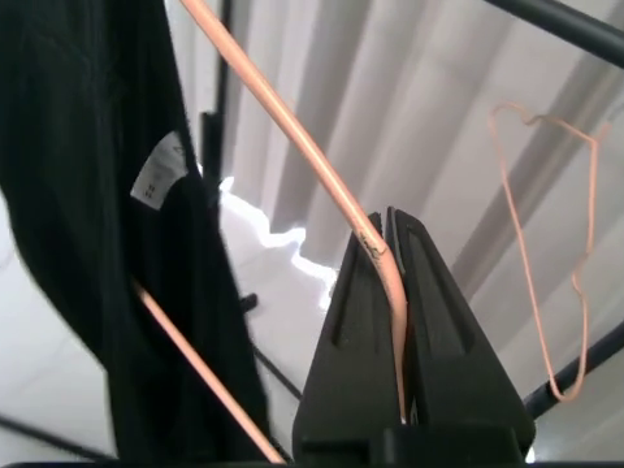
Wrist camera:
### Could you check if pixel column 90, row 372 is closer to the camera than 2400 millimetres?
yes

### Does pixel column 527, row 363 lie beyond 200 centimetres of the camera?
no

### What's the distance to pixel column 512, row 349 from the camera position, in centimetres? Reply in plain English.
The depth of pixel column 512, row 349 is 102.9 centimetres.

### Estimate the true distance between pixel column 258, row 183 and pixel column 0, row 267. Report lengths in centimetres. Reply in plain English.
Pixel column 0, row 267 lies at a distance from pixel column 258, row 183 of about 80.8 centimetres.

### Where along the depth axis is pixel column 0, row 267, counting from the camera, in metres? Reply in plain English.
The camera sees pixel column 0, row 267 at a depth of 1.307 metres.

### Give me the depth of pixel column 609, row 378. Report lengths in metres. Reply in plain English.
Pixel column 609, row 378 sits 0.890 metres from the camera.

